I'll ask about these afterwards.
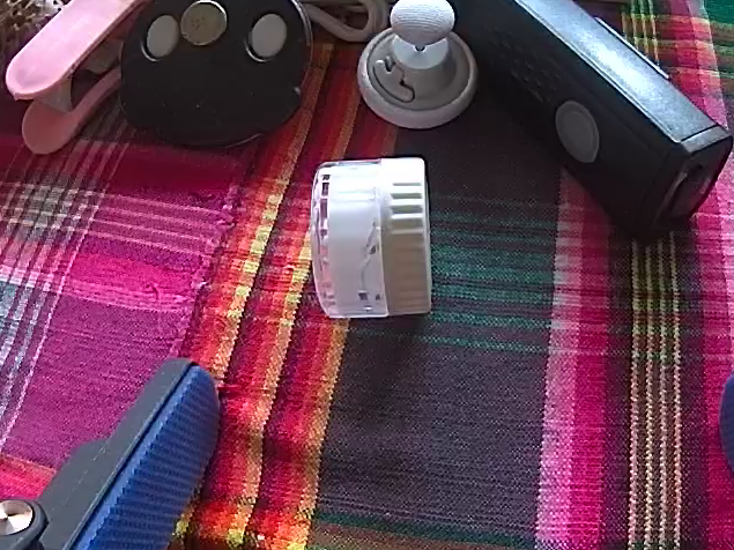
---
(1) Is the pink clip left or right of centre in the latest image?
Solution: Left.
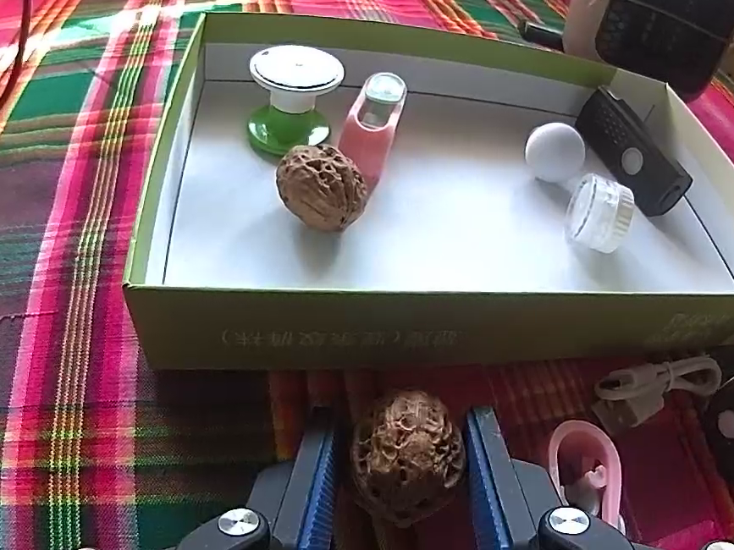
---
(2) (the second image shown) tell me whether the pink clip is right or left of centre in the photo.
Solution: Right.
